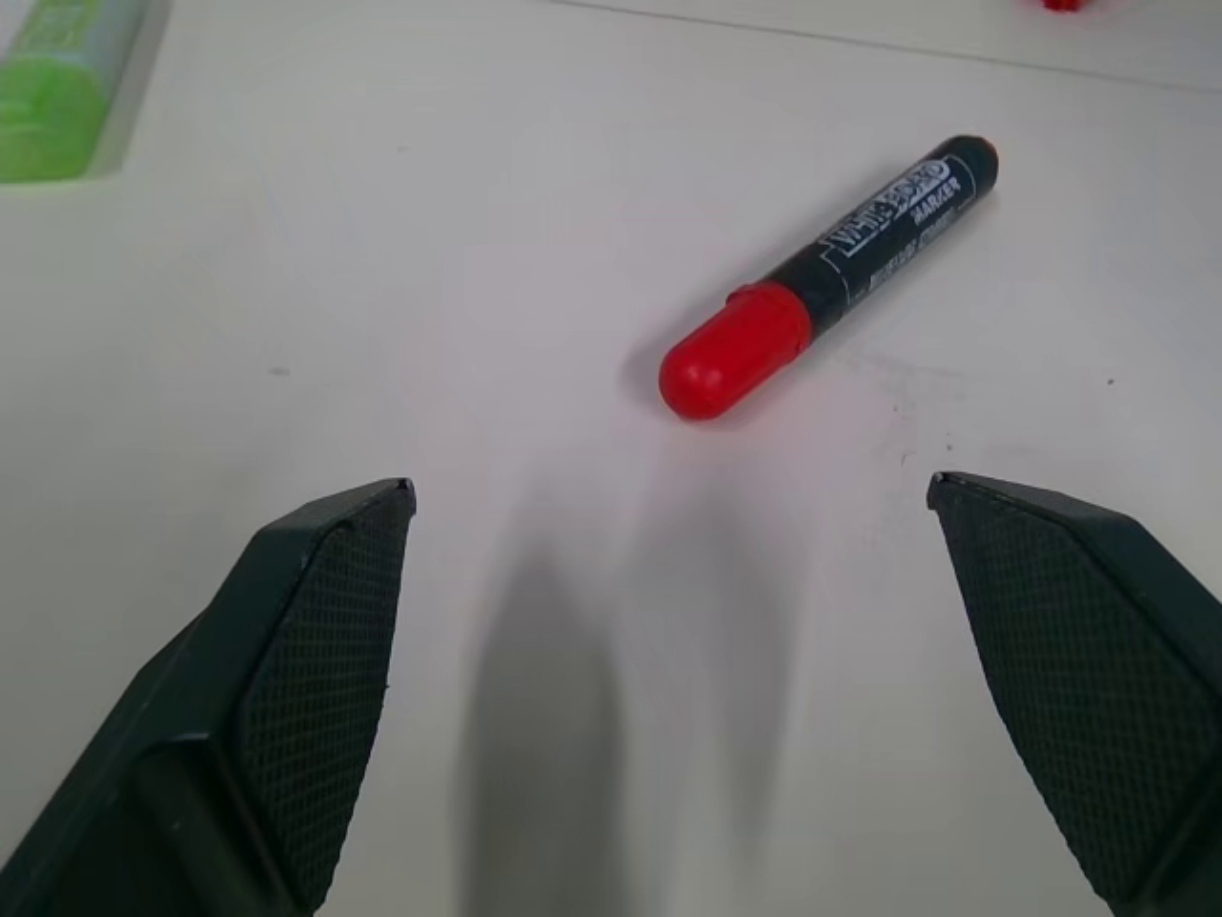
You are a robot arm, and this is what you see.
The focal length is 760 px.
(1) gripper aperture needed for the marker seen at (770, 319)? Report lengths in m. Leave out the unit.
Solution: 0.017
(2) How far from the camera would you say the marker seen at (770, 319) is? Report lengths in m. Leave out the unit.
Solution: 0.161
